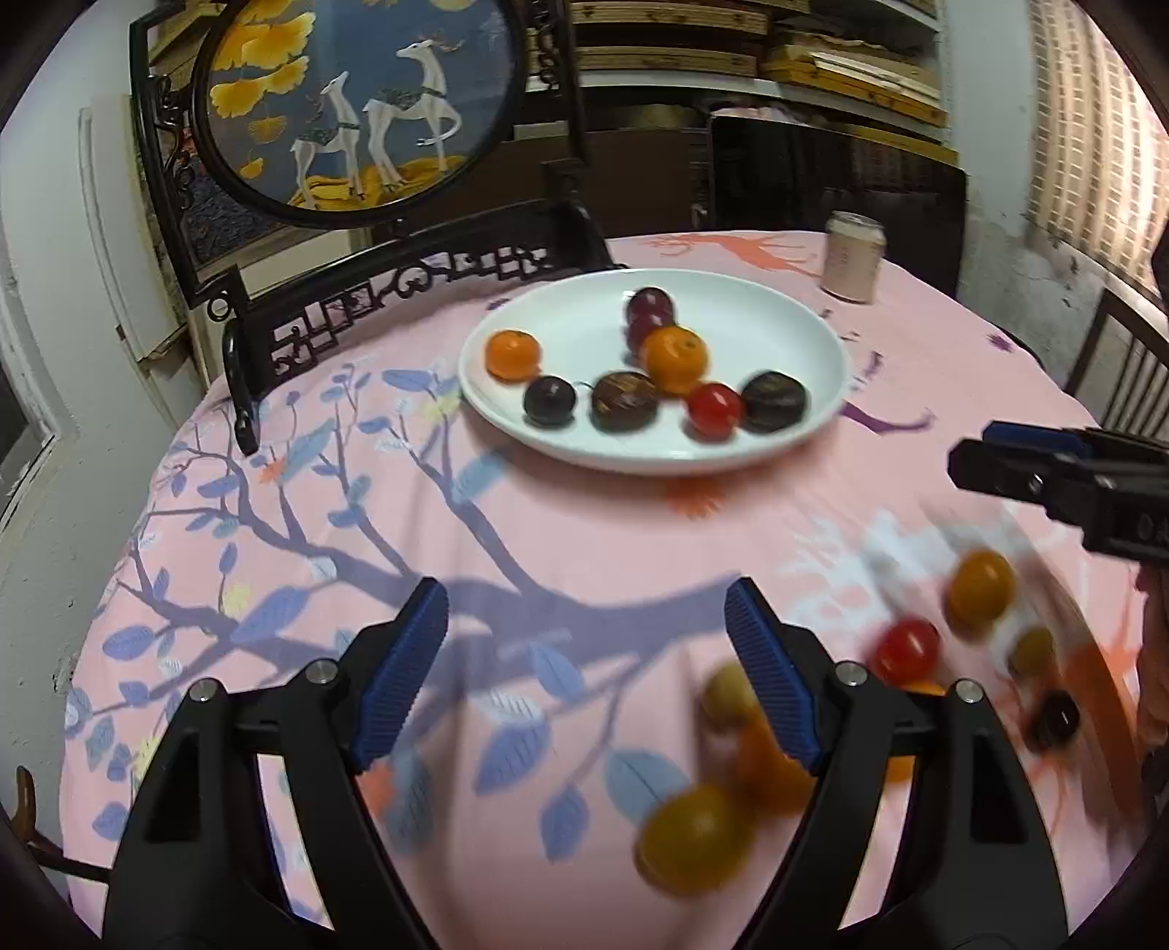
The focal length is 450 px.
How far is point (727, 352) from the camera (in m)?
0.31
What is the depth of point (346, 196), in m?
0.29
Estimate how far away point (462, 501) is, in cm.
22.5
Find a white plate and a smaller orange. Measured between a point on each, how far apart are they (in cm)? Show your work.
White plate: at (752, 328), depth ≈ 32.8 cm
Smaller orange: at (513, 351), depth ≈ 28.2 cm
Gap in the image plane ≈ 18.3 cm
Depth gap = 32.8 − 28.2 = 4.6 cm
Distance = √(gap in the image plane² + depth gap²) = √(18.3² + 4.6²) = 18.9 cm
